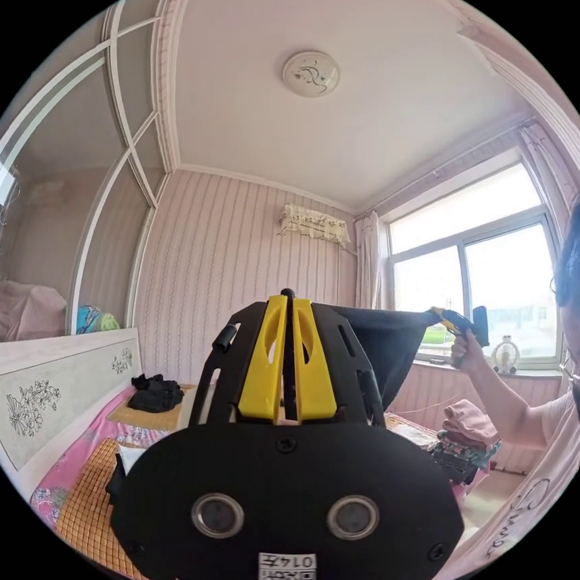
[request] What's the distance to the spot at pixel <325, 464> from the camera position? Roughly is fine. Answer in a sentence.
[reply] Seen from the camera, the spot at pixel <325, 464> lies at a depth of 4 centimeters.
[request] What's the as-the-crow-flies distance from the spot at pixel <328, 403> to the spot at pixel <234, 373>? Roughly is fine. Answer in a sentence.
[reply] The straight-line distance between the spot at pixel <328, 403> and the spot at pixel <234, 373> is 4 centimeters.
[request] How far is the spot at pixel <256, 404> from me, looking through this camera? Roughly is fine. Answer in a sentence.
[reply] The depth at the spot at pixel <256, 404> is 6 centimeters.
